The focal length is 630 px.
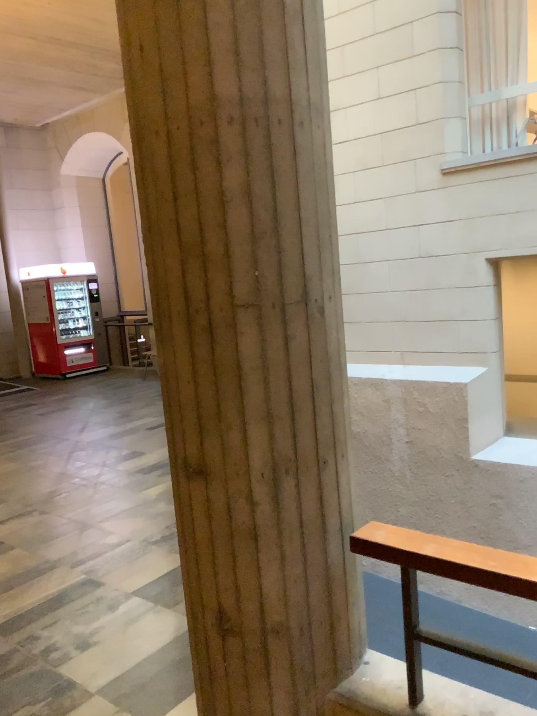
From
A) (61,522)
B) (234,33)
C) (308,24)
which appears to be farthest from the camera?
(61,522)

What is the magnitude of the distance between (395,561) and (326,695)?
459 millimetres

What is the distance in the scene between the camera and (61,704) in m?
2.46

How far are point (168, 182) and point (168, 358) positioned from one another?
450 millimetres

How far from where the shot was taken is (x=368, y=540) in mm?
1629

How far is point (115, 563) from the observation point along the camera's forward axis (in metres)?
3.66

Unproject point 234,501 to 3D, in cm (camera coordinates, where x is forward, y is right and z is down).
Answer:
(162, -9, 37)

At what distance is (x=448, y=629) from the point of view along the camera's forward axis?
65.6 inches

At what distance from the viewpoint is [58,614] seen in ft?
10.3

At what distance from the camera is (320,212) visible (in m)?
1.58

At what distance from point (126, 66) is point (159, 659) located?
90.8 inches

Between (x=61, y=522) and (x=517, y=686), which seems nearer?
(x=517, y=686)

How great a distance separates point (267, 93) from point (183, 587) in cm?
135

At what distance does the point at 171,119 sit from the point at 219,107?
12cm

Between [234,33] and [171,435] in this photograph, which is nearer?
[234,33]

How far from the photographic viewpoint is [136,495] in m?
4.76

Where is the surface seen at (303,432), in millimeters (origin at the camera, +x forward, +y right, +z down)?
(1626, 88, 193)

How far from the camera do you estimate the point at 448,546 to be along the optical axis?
1.50 m

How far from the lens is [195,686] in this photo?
1.83m

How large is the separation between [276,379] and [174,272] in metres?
0.37

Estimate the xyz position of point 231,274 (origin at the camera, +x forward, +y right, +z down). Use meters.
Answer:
(1.53, -0.09, -0.20)

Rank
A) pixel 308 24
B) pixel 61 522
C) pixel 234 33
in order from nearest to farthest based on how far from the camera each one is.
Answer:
1. pixel 234 33
2. pixel 308 24
3. pixel 61 522
